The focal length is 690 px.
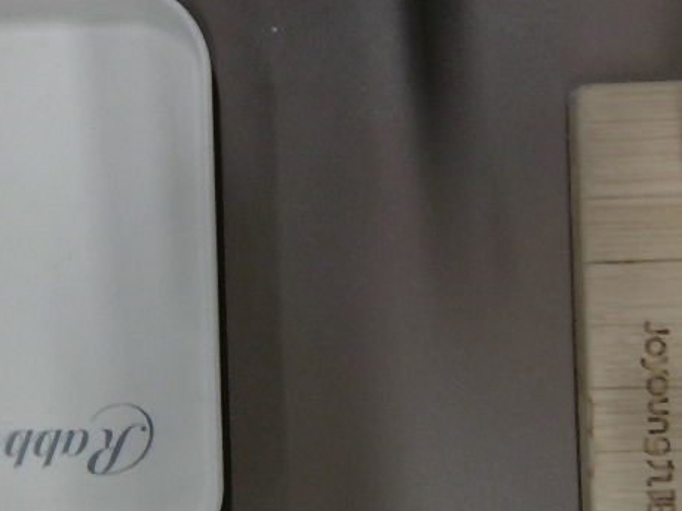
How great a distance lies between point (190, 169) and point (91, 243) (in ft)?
0.158

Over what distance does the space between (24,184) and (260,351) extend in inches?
4.42

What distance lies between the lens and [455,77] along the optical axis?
25.6 centimetres

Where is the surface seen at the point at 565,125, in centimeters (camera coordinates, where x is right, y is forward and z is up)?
(8.3, 25.2, 4.8)

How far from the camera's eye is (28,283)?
27.1cm

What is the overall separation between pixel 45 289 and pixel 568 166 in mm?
205

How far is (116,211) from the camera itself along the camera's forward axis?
268 mm

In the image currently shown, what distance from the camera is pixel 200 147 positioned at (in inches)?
10.42

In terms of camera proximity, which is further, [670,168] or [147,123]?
[147,123]

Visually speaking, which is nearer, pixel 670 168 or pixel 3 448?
pixel 670 168

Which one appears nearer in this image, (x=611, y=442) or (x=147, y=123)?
(x=611, y=442)

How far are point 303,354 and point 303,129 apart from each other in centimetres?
8.5

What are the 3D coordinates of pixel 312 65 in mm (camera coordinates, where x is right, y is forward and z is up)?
(-11, 262, 72)

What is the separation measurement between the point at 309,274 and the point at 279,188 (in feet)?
0.113

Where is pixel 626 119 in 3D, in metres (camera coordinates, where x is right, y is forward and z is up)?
(0.101, 0.239, 0.048)

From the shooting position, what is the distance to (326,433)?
0.259 meters

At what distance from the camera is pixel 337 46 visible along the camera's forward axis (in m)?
0.261

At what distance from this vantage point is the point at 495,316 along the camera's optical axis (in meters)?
0.253

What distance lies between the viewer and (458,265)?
0.836 feet

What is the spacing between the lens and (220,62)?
265 mm

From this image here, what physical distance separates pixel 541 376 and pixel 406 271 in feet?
0.209
